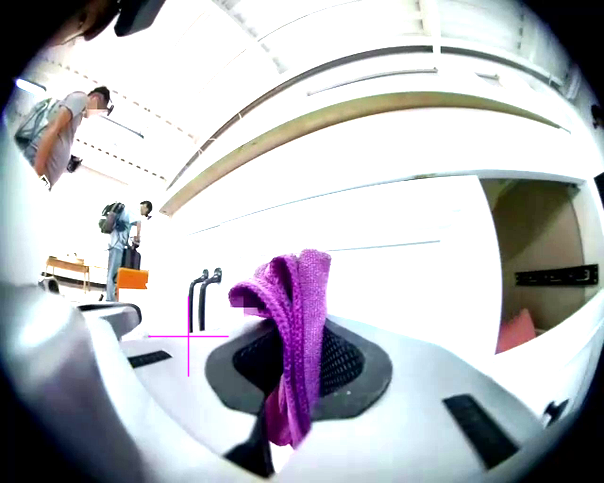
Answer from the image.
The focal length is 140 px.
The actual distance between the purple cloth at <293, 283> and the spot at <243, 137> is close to 21 cm.
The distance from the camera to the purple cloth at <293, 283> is 8 cm.
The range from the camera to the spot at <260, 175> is 17 cm.
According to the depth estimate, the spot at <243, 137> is 17 cm from the camera.
